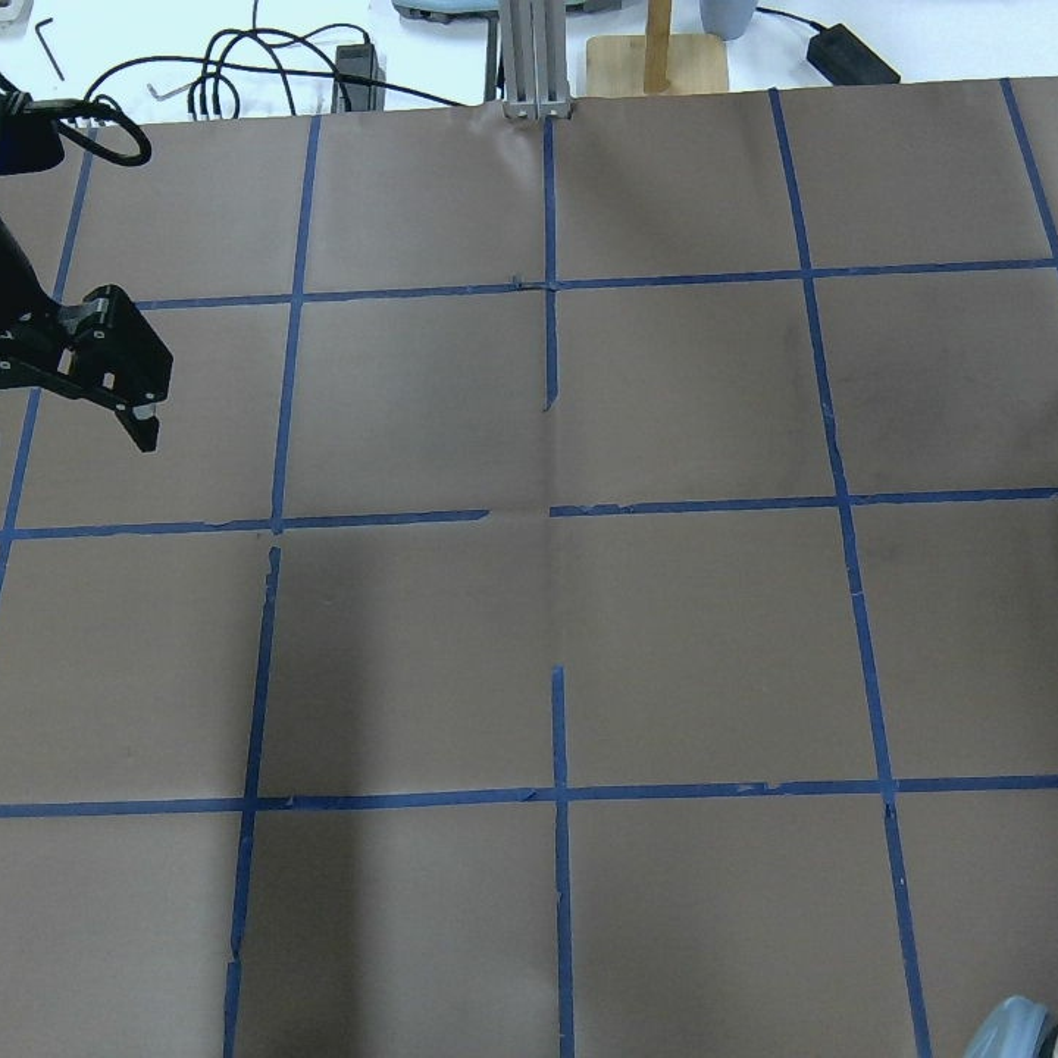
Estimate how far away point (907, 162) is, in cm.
102.3
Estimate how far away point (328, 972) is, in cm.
74.3
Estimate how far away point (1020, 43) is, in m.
1.18
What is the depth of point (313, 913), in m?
0.76
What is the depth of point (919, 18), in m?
1.21
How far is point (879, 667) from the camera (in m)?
0.81
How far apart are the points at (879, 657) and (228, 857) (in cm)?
53.0
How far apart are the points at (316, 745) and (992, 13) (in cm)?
113.2
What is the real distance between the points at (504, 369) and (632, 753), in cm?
37.0
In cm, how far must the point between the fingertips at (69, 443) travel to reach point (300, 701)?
32.5
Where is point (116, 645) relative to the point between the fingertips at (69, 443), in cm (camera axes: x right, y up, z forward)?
-9.0, -14.6, 28.8
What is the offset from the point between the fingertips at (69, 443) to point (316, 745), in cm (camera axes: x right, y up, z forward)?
8.7, -21.9, 23.9
